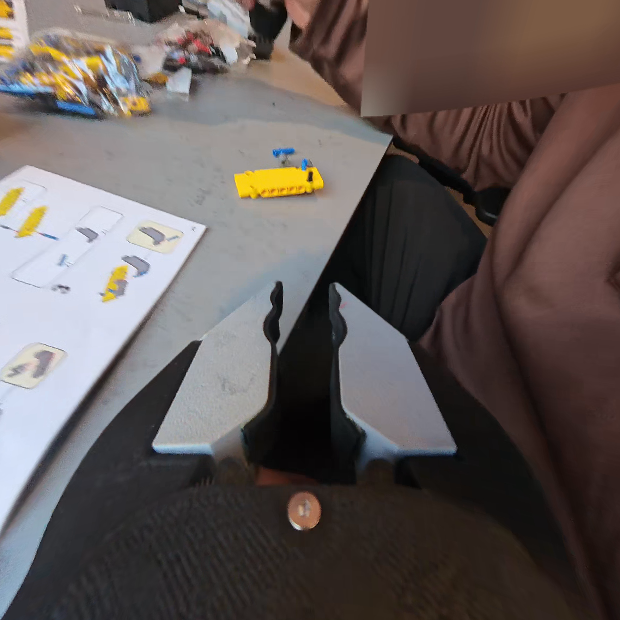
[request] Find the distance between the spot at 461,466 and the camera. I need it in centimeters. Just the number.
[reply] 6.0
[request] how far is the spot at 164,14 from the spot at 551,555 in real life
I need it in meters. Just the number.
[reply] 0.618
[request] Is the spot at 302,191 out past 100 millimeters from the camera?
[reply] Yes.
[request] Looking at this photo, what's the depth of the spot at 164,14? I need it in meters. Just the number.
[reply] 0.394
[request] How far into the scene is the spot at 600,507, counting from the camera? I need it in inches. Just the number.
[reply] 5.4
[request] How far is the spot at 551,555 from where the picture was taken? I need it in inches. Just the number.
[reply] 1.9
